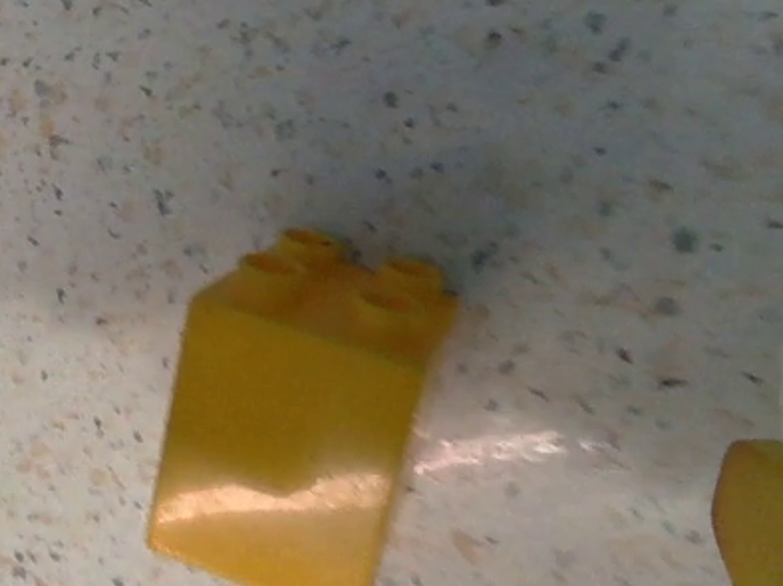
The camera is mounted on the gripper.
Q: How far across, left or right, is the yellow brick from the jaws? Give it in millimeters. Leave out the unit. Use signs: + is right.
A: -6
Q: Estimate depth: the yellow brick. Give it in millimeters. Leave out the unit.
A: 99
